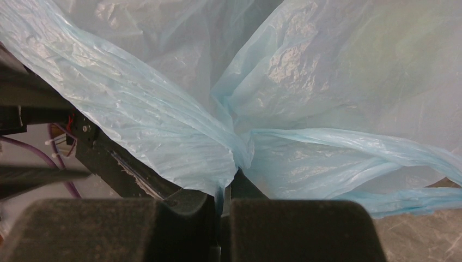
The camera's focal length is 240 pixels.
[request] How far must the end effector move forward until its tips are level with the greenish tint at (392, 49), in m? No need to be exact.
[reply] Approx. 0.09 metres
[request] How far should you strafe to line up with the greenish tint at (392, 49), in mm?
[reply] 131 millimetres right
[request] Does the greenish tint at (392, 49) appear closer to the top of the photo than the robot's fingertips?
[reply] Yes
